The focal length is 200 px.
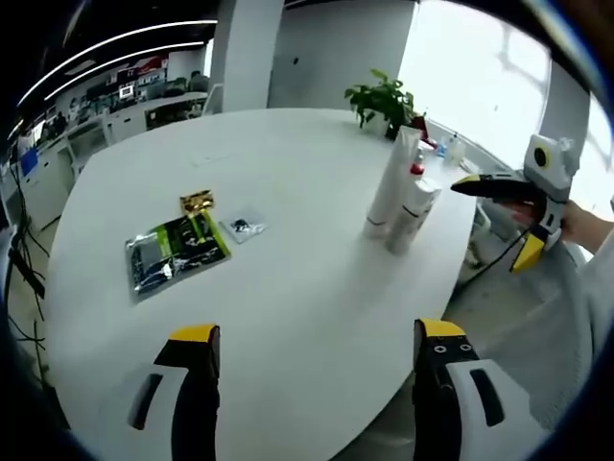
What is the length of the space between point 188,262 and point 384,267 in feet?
0.925

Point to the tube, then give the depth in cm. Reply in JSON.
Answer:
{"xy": [392, 182], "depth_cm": 26.1}

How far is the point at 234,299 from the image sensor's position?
0.712ft

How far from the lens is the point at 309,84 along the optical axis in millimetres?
2567

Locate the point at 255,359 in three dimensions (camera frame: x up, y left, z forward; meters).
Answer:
(-0.131, 0.056, 0.171)

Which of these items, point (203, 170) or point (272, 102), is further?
point (272, 102)

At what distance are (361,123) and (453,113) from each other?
5.416 feet

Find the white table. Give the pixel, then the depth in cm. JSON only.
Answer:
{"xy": [307, 288], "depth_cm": 24.6}

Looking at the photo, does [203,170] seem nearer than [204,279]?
No

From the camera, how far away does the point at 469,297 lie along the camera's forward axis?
243mm

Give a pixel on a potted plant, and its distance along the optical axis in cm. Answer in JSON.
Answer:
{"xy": [383, 95], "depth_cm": 76.3}

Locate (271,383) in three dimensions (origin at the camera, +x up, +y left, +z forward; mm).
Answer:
(-150, 38, 154)

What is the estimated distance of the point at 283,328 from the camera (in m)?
0.202

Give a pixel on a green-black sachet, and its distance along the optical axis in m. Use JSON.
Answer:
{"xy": [177, 252], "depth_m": 0.243}

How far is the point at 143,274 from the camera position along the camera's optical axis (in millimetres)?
203

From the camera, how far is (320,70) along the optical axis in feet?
7.659

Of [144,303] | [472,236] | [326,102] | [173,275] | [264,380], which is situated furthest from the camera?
[326,102]

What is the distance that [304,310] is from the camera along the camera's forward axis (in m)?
0.223

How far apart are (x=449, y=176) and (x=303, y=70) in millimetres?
2974

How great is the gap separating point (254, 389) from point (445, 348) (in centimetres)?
17.3

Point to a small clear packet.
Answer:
[242,228]

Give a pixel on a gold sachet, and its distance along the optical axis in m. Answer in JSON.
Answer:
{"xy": [197, 202], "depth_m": 0.329}

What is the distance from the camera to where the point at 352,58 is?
195.4cm
